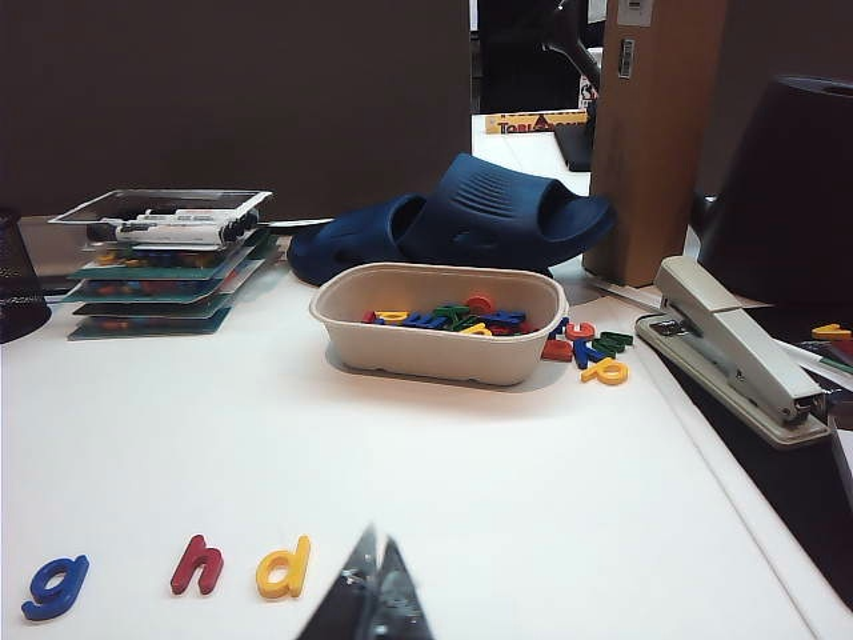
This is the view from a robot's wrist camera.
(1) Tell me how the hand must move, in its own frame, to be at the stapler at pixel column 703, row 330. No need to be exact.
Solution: 19 cm right, then 15 cm down, then 30 cm forward
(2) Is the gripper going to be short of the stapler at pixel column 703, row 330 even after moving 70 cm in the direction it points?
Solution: no
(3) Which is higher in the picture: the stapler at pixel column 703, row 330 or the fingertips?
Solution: the stapler at pixel column 703, row 330
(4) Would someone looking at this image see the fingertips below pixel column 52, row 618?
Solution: no
